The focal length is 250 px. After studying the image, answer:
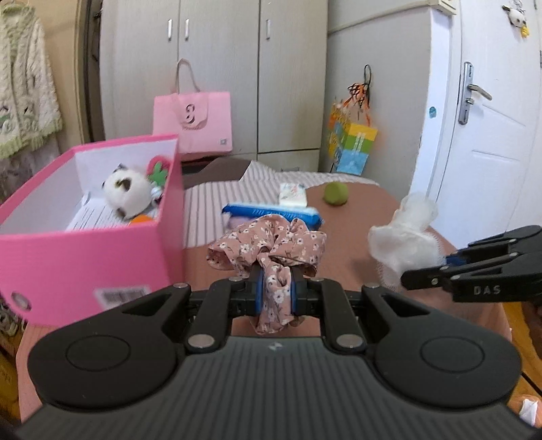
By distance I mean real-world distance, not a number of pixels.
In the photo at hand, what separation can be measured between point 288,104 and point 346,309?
1169 mm

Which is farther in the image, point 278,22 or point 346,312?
point 278,22

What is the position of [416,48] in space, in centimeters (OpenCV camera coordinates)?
(43.7, -49.1, 56.6)

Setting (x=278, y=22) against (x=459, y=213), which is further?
(x=278, y=22)

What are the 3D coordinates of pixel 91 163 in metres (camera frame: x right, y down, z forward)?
(-0.313, -0.078, 0.347)

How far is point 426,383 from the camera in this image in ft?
0.126

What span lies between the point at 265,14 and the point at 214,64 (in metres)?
0.331

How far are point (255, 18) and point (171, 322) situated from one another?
1181 mm

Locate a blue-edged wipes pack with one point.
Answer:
(271, 212)

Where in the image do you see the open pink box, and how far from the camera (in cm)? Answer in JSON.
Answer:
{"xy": [85, 267], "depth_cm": 14.1}

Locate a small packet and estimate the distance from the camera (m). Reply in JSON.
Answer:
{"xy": [293, 195], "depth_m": 0.400}

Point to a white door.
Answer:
(491,135)

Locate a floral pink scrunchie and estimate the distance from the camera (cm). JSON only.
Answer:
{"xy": [271, 245], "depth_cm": 15.5}

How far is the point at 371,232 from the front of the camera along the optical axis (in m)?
0.229

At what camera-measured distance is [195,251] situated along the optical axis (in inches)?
11.59

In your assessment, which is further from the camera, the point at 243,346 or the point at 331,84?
the point at 331,84

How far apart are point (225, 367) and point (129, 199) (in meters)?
0.326

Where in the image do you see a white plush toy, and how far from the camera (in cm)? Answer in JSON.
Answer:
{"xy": [127, 191], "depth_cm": 30.4}

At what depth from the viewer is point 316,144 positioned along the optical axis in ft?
4.173

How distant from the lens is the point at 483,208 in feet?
2.790

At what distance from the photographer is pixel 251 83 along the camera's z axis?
3.329 ft

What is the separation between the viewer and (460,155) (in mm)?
696

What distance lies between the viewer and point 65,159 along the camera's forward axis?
296 mm
